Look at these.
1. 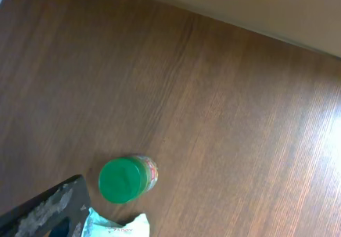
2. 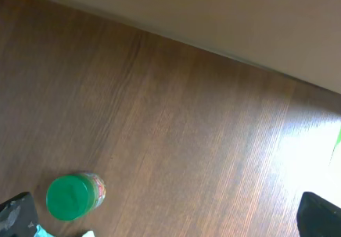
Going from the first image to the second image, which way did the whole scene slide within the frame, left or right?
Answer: left
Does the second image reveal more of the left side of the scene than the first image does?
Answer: no
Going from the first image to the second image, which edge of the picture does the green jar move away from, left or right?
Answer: right
